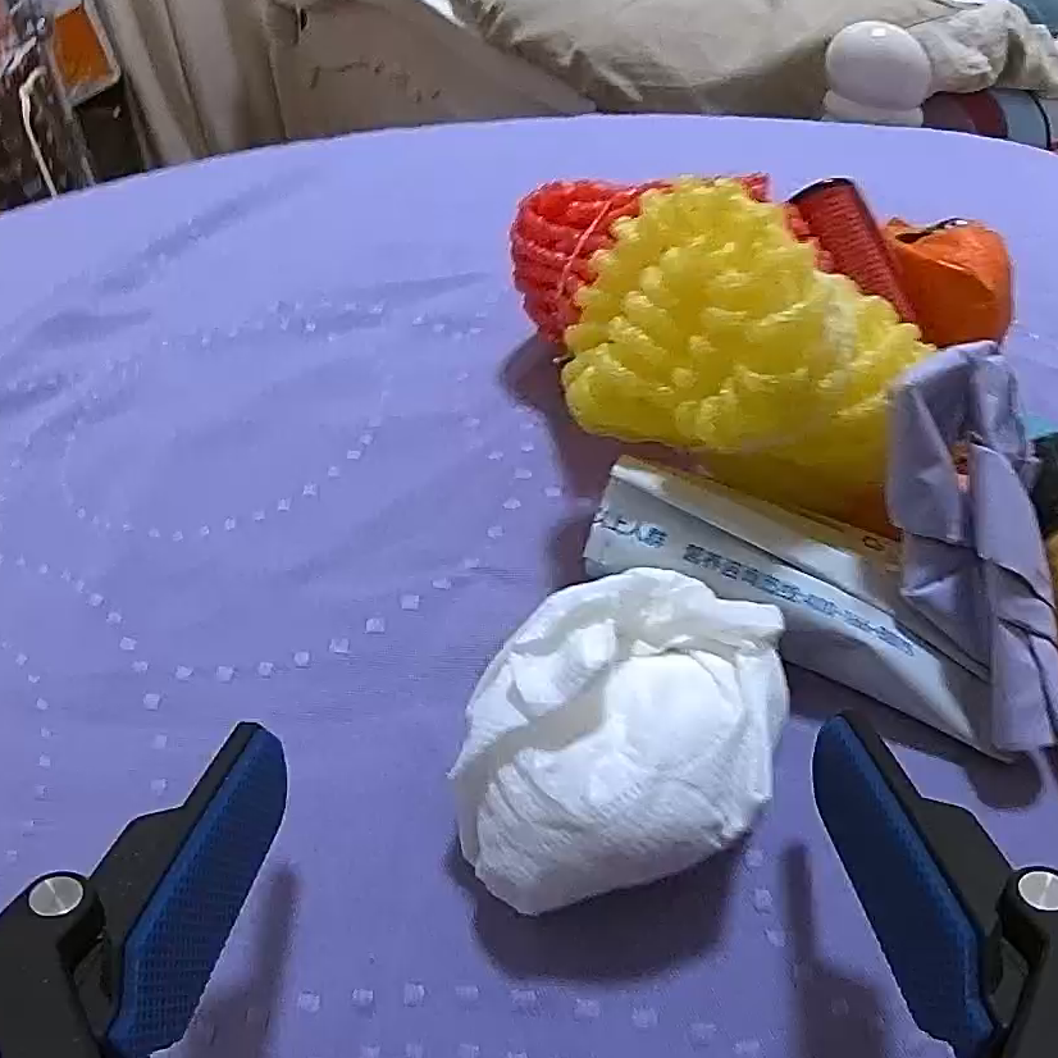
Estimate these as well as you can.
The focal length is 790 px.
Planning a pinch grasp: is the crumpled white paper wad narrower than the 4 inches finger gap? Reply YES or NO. YES
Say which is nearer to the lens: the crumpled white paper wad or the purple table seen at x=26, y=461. the crumpled white paper wad
